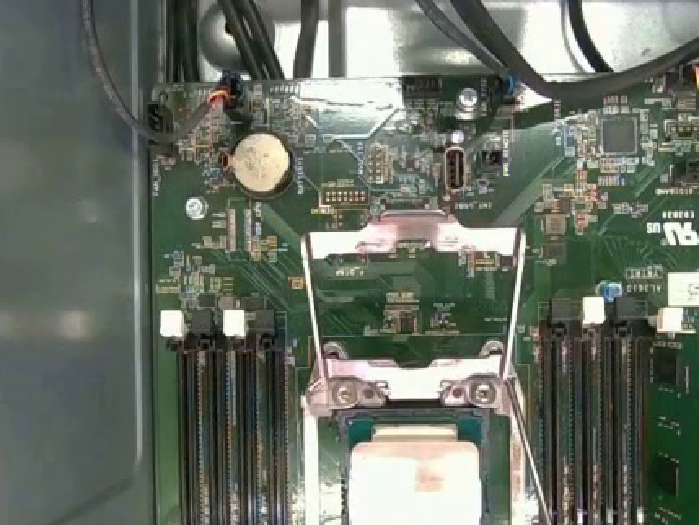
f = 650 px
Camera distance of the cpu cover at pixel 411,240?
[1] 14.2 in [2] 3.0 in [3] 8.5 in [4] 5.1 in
[3]
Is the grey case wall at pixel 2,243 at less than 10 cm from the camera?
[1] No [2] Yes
[1]
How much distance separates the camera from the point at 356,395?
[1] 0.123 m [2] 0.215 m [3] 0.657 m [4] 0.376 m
[2]
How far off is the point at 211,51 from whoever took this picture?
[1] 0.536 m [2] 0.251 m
[2]
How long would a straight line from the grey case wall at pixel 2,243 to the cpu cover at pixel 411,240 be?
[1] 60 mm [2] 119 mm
[2]
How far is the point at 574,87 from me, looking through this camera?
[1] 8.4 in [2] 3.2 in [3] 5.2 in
[1]
